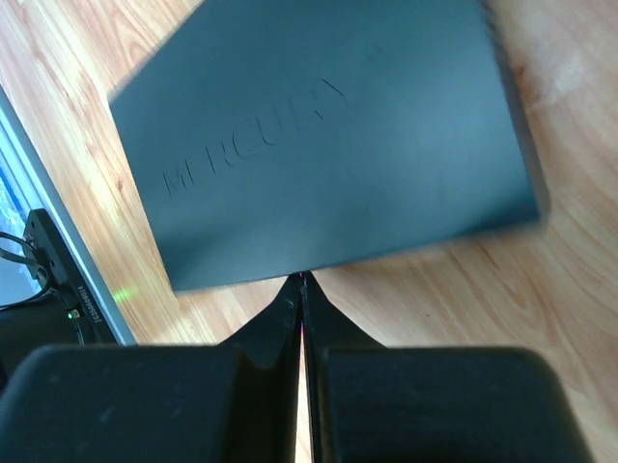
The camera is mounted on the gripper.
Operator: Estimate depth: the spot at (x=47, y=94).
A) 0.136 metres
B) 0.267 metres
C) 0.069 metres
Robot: B)
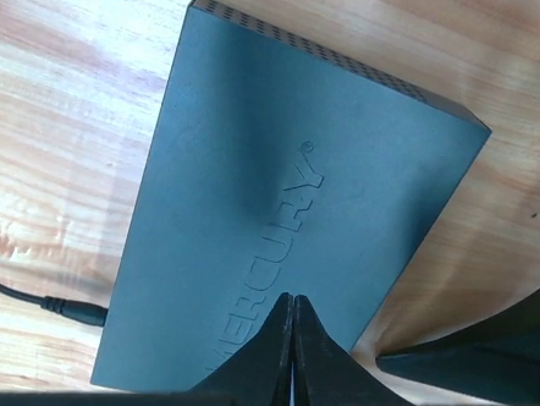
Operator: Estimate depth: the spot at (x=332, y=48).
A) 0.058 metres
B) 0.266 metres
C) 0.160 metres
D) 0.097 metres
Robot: C)
